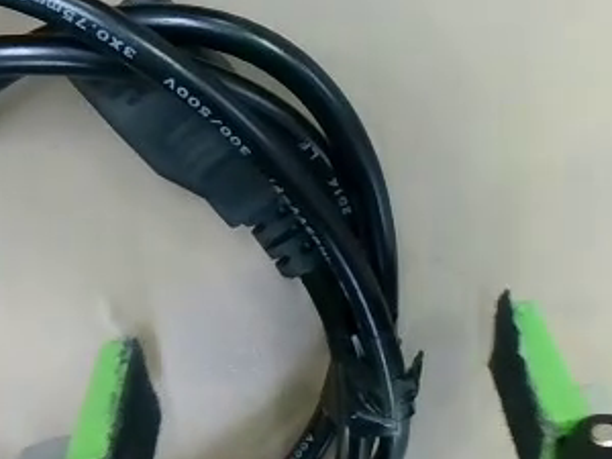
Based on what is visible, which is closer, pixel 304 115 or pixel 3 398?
pixel 304 115

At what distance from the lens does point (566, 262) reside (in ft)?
0.535

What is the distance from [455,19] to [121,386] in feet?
0.314

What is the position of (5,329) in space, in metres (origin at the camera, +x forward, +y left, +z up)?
(0.157, 0.068, -0.023)

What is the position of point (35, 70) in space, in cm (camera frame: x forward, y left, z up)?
(11.5, 4.5, 2.6)

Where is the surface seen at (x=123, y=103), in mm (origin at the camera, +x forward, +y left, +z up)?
(123, 31, 21)

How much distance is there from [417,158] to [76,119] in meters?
0.070

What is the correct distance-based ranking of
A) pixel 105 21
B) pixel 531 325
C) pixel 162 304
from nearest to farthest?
pixel 105 21, pixel 531 325, pixel 162 304

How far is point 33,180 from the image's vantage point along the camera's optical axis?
14.5cm

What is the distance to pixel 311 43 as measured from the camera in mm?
140

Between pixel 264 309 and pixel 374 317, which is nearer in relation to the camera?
pixel 374 317

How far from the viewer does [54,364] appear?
0.530 feet

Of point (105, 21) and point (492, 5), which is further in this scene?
point (492, 5)

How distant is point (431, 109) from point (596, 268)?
57 millimetres

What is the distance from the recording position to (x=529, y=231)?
159 millimetres

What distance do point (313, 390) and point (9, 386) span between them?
2.82 inches

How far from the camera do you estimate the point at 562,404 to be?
114mm

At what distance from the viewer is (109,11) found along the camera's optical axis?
0.360 feet

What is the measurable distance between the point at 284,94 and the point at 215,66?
17 millimetres

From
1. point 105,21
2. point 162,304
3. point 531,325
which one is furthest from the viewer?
point 162,304

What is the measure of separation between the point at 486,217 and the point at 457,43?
3.8 cm

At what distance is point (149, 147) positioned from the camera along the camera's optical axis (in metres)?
0.127

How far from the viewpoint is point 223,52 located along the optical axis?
12.4 cm
